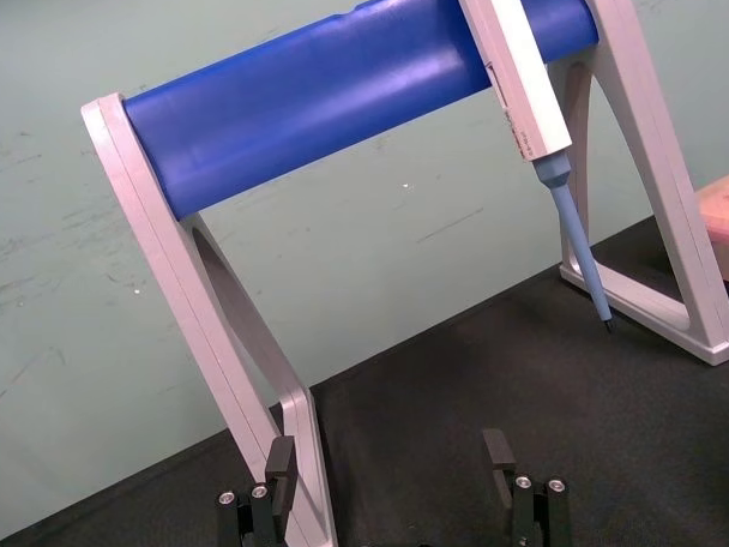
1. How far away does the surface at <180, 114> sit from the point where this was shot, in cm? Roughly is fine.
26 cm
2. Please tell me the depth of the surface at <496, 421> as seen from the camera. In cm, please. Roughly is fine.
31 cm
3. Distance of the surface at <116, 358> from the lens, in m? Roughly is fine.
0.68 m
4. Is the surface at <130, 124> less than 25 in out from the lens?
yes
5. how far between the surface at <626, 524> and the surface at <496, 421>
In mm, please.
100 mm
